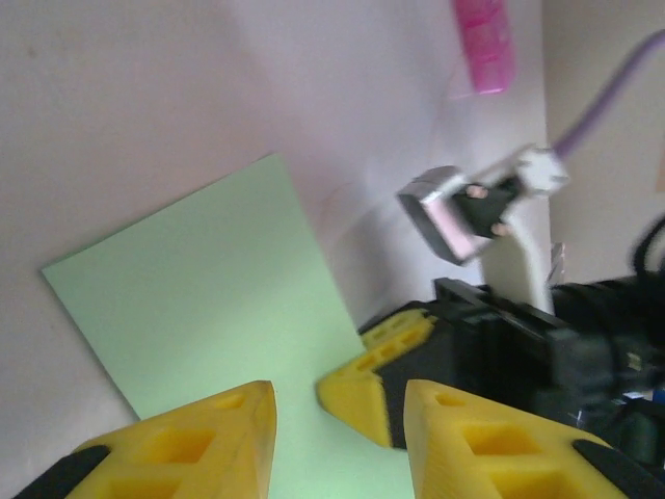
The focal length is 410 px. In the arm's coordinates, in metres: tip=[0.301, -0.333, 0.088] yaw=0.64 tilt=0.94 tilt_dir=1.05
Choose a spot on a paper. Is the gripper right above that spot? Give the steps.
Paper: at (197, 300)
Going straight down, the gripper lands at: (160, 332)
Gap right in the picture ≈ 0.015 m
Gap up in the picture ≈ 0.008 m
Picture right, in the arm's axes = (cos(yaw), sin(yaw)) = (cos(0.64), sin(0.64)) = (0.802, 0.597)
Picture up, in the arm's axes = (-sin(yaw), cos(yaw)) = (-0.597, 0.802)
Move = gap right * picture right + gap up * picture up = 0.015 * (0.802, 0.597) + 0.008 * (-0.597, 0.802) = (0.007, 0.015) m
Goal = tip + move = (0.301, -0.333) + (0.007, 0.015) = (0.308, -0.318) m
Distance to move = sqrt(0.007^2 + 0.015^2) = 0.017 m
Lined up (within 0.02 m)? 0.017 < 0.02, so yes
